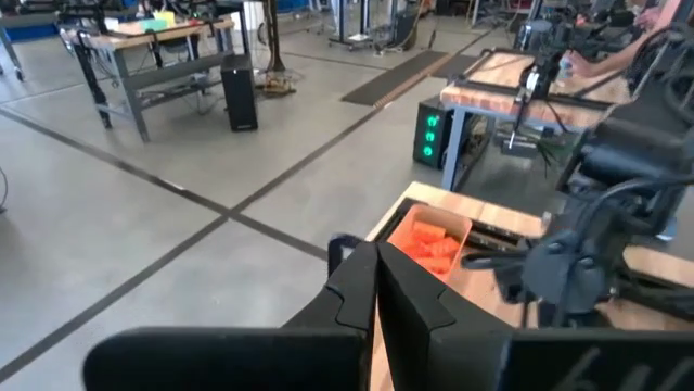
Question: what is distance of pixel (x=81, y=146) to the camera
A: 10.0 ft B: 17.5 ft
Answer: A: 10.0 ft

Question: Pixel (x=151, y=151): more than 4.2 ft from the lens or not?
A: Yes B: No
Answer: A: Yes

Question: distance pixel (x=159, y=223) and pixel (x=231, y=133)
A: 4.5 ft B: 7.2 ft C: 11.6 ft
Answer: A: 4.5 ft

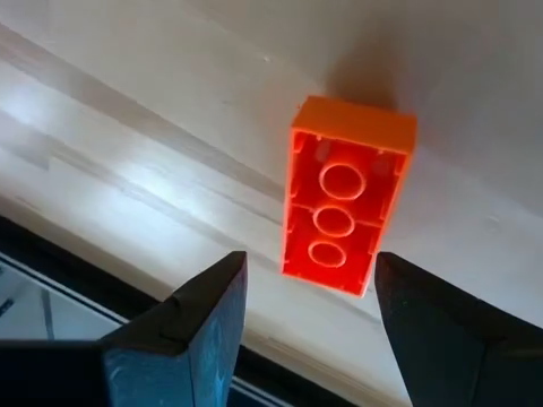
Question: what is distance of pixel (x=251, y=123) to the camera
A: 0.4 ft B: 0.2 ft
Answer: A: 0.4 ft

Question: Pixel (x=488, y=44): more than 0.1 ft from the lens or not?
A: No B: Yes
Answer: B: Yes

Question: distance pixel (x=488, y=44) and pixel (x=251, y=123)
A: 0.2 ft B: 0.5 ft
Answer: A: 0.2 ft

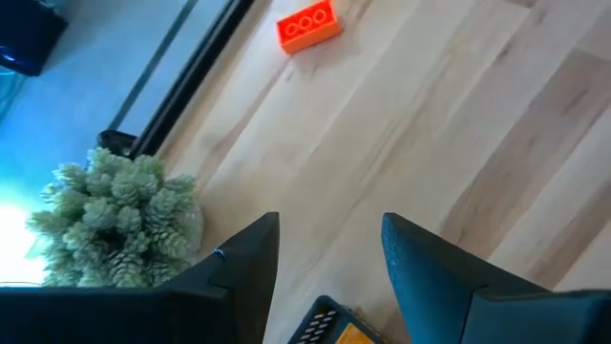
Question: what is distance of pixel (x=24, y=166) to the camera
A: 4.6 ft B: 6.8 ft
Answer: B: 6.8 ft

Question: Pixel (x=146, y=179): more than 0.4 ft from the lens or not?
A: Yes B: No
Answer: A: Yes

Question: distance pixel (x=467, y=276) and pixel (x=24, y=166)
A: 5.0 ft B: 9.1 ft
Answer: B: 9.1 ft

